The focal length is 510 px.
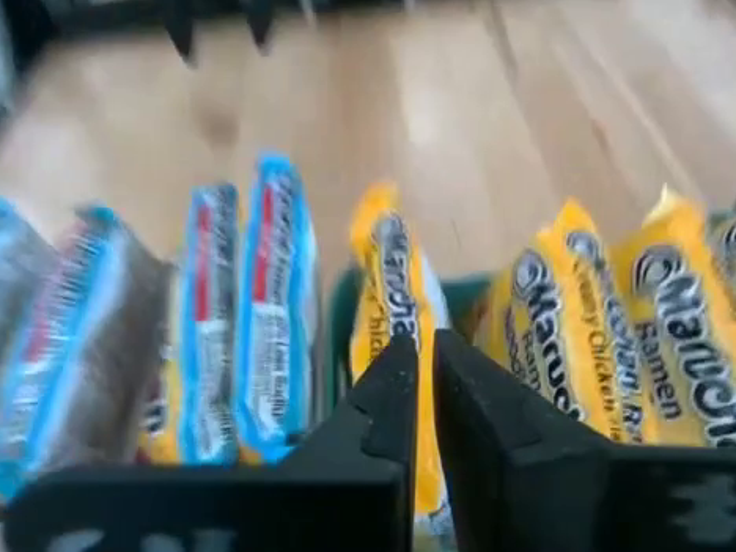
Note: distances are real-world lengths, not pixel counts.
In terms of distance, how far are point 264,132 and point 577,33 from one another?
296mm

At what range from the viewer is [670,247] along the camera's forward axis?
20.5cm

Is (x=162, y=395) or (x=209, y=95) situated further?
(x=209, y=95)

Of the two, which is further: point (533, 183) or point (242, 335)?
point (533, 183)

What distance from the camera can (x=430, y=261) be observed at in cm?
32.4

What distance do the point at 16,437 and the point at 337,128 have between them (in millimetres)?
310

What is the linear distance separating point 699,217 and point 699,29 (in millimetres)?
342

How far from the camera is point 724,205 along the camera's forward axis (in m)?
0.33

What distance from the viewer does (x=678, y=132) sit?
1.232 ft

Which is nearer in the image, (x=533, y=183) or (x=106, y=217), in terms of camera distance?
(x=106, y=217)

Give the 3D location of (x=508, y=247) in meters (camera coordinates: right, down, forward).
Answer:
(0.089, -0.018, 0.325)

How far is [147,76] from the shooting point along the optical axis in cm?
48.4

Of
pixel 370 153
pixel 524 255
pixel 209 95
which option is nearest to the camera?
pixel 524 255

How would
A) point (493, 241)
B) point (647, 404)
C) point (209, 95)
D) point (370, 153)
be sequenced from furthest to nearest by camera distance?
1. point (209, 95)
2. point (370, 153)
3. point (493, 241)
4. point (647, 404)

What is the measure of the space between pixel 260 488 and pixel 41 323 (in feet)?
0.66

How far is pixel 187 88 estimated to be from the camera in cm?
46.6

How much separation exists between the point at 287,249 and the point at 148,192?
0.23 meters

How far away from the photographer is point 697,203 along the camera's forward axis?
1.095 ft

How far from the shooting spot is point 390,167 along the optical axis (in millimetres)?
379

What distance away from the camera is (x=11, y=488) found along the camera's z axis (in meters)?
0.17

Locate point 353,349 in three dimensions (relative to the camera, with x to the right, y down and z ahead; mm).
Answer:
(-5, 25, 176)

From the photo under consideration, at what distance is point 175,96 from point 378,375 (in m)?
0.45

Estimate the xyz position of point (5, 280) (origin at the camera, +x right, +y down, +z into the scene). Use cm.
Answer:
(-14.6, 0.2, 20.4)
